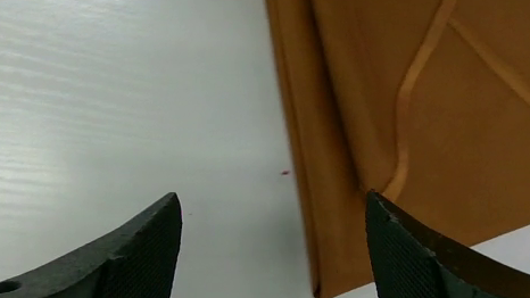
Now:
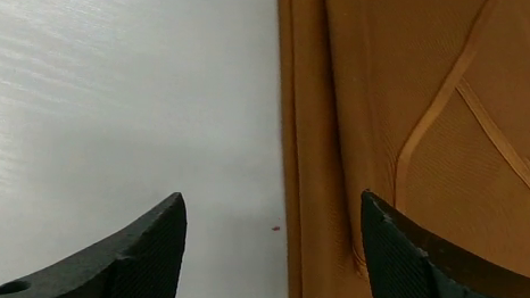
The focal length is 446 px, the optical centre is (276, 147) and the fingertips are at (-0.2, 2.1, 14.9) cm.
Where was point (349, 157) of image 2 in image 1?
[343, 97]
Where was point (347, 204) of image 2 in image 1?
[348, 143]
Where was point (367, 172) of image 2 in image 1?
[363, 114]
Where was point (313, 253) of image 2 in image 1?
[320, 192]
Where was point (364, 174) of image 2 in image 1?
[360, 115]
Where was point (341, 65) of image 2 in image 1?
[322, 8]
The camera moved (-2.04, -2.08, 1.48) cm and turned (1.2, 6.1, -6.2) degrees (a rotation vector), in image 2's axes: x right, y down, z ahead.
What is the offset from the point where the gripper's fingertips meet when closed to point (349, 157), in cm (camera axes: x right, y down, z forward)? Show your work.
In image 1: (343, 97)
Lens distortion: small
Without the rotation = (343, 97) rotated by (-1.2, -6.1, 6.2) degrees = (299, 112)
Parallax in x = 299 - 349 = -50 px
Pixels from centre = 299 - 276 = 23 px
Depth = (focal length * move right - pixels from centre * move ahead) / parallax = (446 * (-2.04) - 23 * 1.48) / (-50) = (-909.84 - 34.04) / (-50) = -943.88 / (-50) = 18.9 cm
Right of the camera = (x - centre x) * depth / focal length = (349 - 276) * 18.9 / 446 = 3.1 cm
Down from the camera = (y - centre y) * depth / focal length = (157 - 147) * 18.9 / 446 = 0.4 cm
From the fingertips = (right, down, depth) - fingertips = (3.1, 0.4, 18.9) - (-0.2, 2.1, 14.9) = (3.3, -1.7, 4.0) cm
Between the fingers? no
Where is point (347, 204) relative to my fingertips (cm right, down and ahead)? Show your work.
In image 1: (348, 143)
Lens distortion: small
Without the rotation = (348, 143) rotated by (-1.2, -6.1, 6.2) degrees = (300, 157)
Parallax in x = 300 - 347 = -47 px
Pixels from centre = 300 - 276 = 24 px
Depth = (focal length * move right - pixels from centre * move ahead) / parallax = (446 * (-2.04) - 24 * 1.48) / (-47) = (-909.84 - 35.52) / (-47) = -945.36 / (-47) = 20.1 cm
Right of the camera = (x - centre x) * depth / focal length = (347 - 276) * 20.1 / 446 = 3.2 cm
Down from the camera = (y - centre y) * depth / focal length = (204 - 147) * 20.1 / 446 = 2.6 cm
From the fingertips = (right, down, depth) - fingertips = (3.2, 2.6, 20.1) - (-0.2, 2.1, 14.9) = (3.4, 0.5, 5.2) cm
Between the fingers? no
